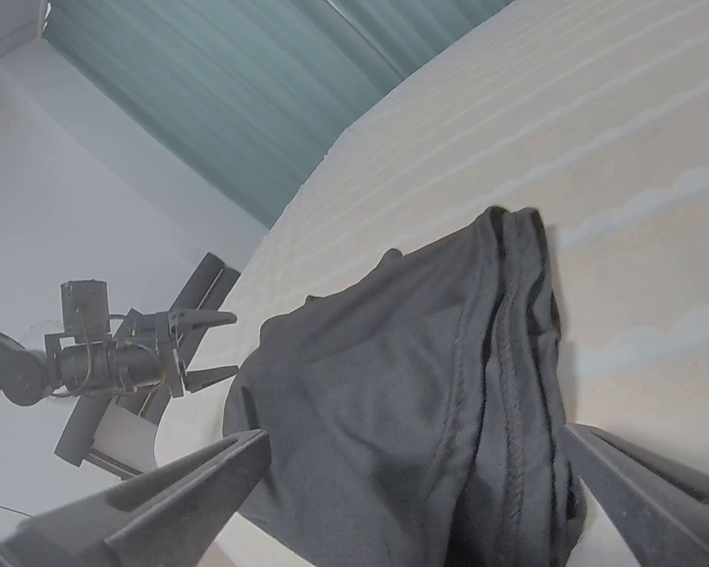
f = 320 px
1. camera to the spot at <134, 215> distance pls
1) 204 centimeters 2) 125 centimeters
1)
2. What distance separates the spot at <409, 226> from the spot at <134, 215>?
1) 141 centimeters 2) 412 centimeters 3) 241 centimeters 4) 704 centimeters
3)
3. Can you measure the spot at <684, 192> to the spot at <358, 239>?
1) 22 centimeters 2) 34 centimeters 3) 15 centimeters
2)
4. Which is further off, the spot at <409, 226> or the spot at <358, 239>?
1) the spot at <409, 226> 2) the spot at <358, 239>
2)
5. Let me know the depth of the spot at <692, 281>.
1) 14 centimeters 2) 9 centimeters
2)
